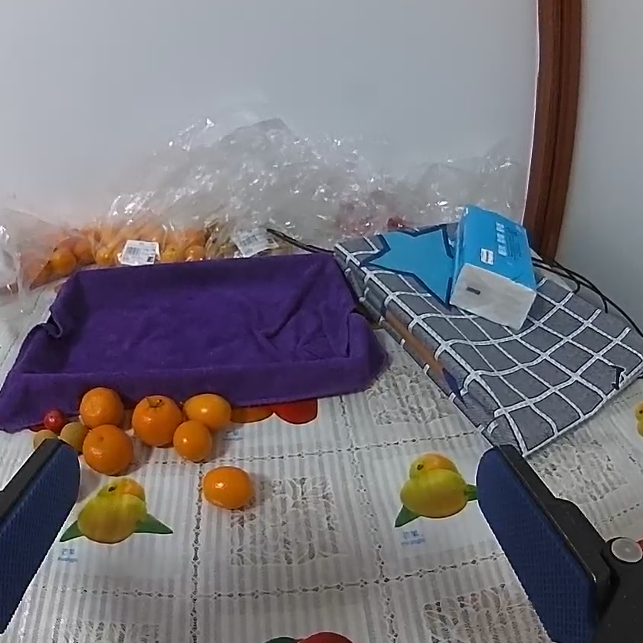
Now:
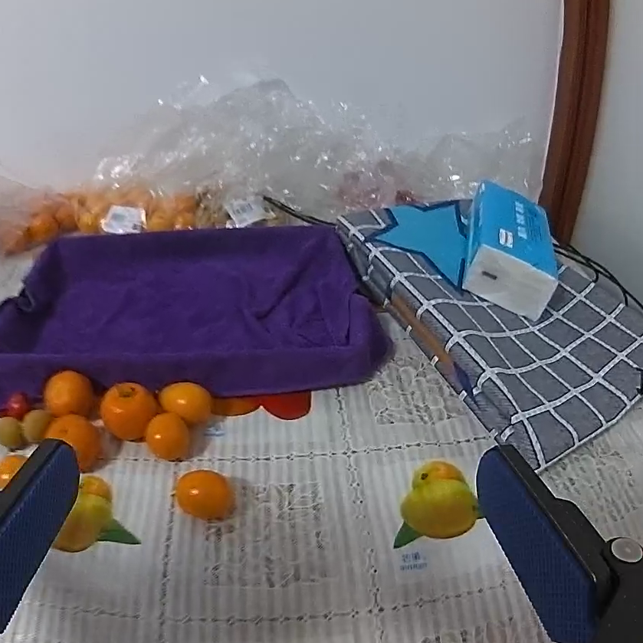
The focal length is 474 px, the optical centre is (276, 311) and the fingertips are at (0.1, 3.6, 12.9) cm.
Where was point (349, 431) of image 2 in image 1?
[352, 431]
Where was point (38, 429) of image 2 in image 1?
[76, 440]
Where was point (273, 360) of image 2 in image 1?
[282, 372]
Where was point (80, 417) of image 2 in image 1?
[113, 427]
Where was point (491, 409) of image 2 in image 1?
[477, 407]
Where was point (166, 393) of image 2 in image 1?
[190, 403]
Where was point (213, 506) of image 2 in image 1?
[236, 497]
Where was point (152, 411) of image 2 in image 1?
[178, 419]
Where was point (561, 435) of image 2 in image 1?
[541, 427]
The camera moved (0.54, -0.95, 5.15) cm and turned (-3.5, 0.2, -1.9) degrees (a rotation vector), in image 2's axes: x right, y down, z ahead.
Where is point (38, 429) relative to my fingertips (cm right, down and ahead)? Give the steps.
In image 1: (76, 440)
Lens distortion: too large to triangulate
Depth by eye ≈ 31.8 cm
Right of the camera ≈ -18.0 cm
Down from the camera ≈ 9.0 cm
Offset = (right, down, depth) - fingertips = (-18.0, 9.0, 31.8) - (0.1, 3.6, 12.9) = (-18.1, 5.4, 18.9) cm
Between the fingers? no
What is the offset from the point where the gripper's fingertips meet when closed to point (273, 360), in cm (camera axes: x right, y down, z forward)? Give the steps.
In image 1: (282, 372)
Lens distortion: small
With the camera's turn undone = (282, 372) rotated by (3.5, -0.2, 1.9) degrees = (279, 343)
Disparity in y = 343 - 360 = -17 px
Pixels from centre = 343 - 311 = 32 px
Depth = (focal length × move down - pixels from centre × move ahead) / disparity = (474 × (-0.95) - 32 × 5.15) / (-17) = (-450.3 - 164.8) / (-17) = -615.1 / (-17) = 36.2 cm
Right of the camera = (x - centre x) × depth / focal length = (273 - 276) × 36.2 / 474 = -0.2 cm
Down from the camera = (y - centre y) × depth / focal length = (360 - 311) × 36.2 / 474 = 3.7 cm
Offset = (right, down, depth) - fingertips = (-0.2, 3.7, 36.2) - (0.1, 3.6, 12.9) = (-0.3, 0.1, 23.3) cm
Between the fingers? no
